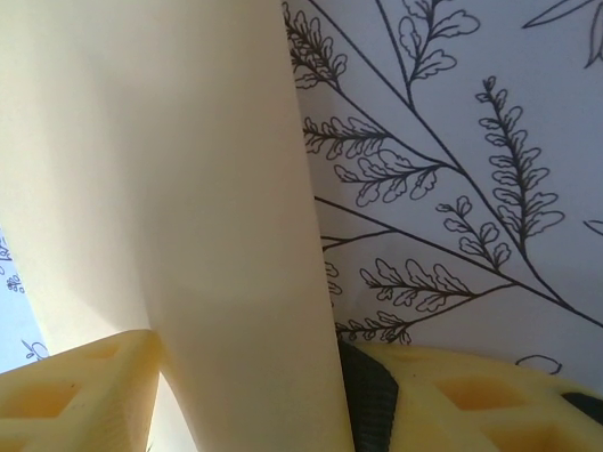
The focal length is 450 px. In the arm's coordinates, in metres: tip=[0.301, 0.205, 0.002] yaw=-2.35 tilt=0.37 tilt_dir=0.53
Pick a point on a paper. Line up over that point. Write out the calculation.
Paper: at (107, 38)
Spot straight below the gripper: (259, 347)
Gap right in the picture ≈ -0.025 m
Gap up in the picture ≈ 0.062 m
Picture right, in the arm's axes = (cos(yaw), sin(yaw)) = (cos(-2.35), sin(-2.35)) = (-0.703, -0.711)
Picture up, in the arm's axes = (-sin(yaw), cos(yaw)) = (0.711, -0.703)
Move = gap right * picture right + gap up * picture up = -0.025 * (-0.703, -0.711) + 0.062 * (0.711, -0.703) = (0.062, -0.026) m
New position = tip + move = (0.301, 0.205) + (0.062, -0.026) = (0.363, 0.179) m
Distance to move = sqrt(0.062^2 + (-0.026)^2) = 0.067 m
Lined up to begin with (within 0.02 m)? 0.067 >= 0.02, so no
